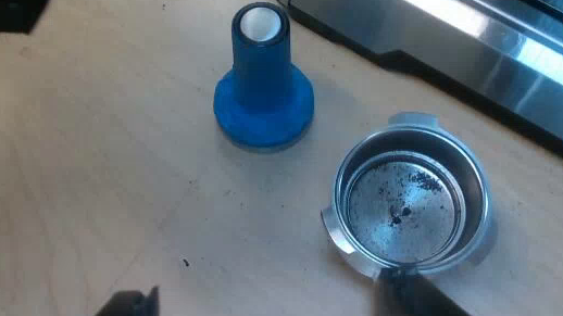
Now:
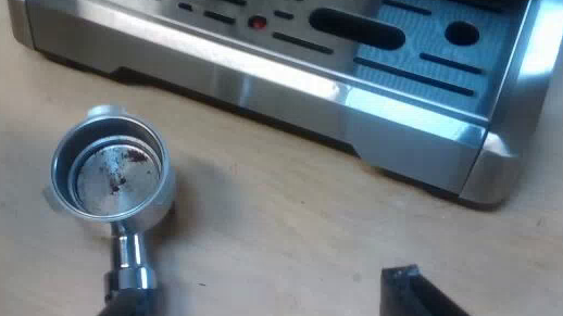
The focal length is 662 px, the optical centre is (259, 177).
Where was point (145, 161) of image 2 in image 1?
[438, 191]
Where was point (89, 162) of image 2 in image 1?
[367, 177]
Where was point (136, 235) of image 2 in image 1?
hidden
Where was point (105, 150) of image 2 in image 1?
[389, 166]
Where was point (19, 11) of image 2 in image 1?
out of view
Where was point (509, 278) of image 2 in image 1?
out of view
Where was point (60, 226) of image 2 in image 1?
[292, 235]
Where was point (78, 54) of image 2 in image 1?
[344, 23]
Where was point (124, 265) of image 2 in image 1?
out of view
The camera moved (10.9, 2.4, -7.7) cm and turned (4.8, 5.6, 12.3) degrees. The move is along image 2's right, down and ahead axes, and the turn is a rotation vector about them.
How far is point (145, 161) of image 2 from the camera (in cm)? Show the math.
In image 1: (438, 191)
Lens distortion: small
Corrected for the turn = (438, 191) rotated by (-4.8, -5.6, -12.3) degrees = (376, 214)
Disparity in x = 376 - 145 = 231 px
Pixels from centre = 376 - 259 = 117 px
Depth = (focal length * move right - pixels from centre * move ahead) / disparity = (662 * 10.9 - 117 * (-7.7)) / 231 = (7215.8 - (-900.9)) / 231 = 8116.7 / 231 = 35.1 cm
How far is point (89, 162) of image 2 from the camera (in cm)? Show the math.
In image 1: (367, 177)
Lens distortion: small
Corrected for the turn = (367, 177) rotated by (-4.8, -5.6, -12.3) degrees = (305, 216)
Disparity in x = 305 - 89 = 216 px
Pixels from centre = 305 - 259 = 46 px
Depth = (focal length * move right - pixels from centre * move ahead) / disparity = (662 * 10.9 - 46 * (-7.7)) / 216 = (7215.8 - (-354.2)) / 216 = 7570 / 216 = 35.0 cm
